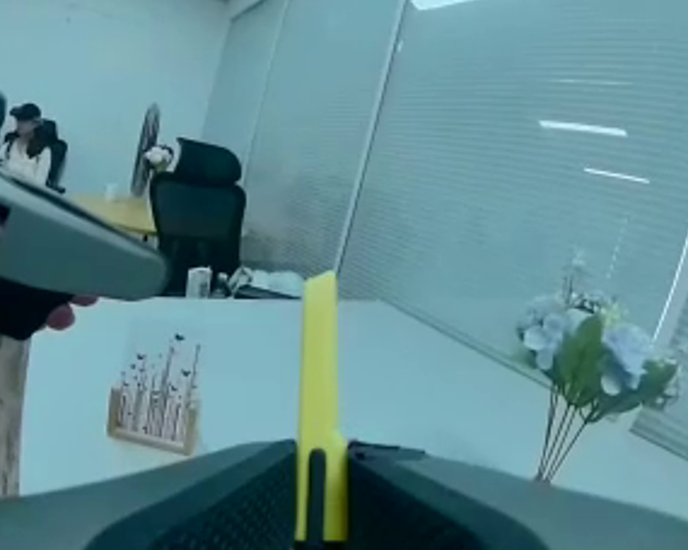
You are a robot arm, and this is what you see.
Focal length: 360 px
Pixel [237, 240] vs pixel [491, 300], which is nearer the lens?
pixel [491, 300]
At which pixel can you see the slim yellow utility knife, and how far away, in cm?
[319, 377], 12 cm
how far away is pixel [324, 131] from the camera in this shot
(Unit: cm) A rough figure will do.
163
